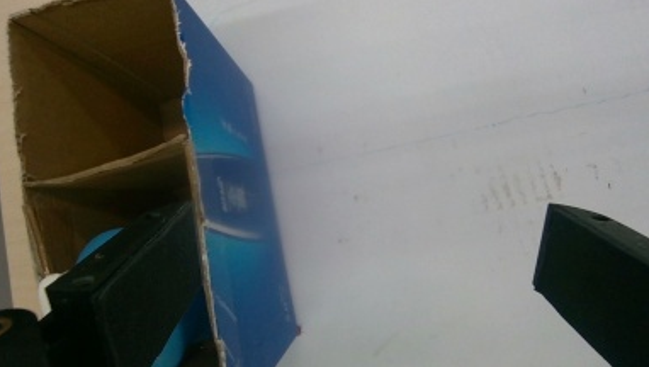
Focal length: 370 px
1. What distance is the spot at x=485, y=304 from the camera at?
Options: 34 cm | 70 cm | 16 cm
34 cm
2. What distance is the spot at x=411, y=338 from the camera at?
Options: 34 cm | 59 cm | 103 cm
34 cm
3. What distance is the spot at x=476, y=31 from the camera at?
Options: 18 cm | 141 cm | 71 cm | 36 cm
36 cm
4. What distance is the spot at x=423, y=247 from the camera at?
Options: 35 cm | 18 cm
35 cm
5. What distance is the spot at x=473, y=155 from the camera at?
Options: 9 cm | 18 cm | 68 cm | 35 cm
35 cm
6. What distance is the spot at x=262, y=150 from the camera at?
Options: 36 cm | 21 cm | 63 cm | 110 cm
36 cm
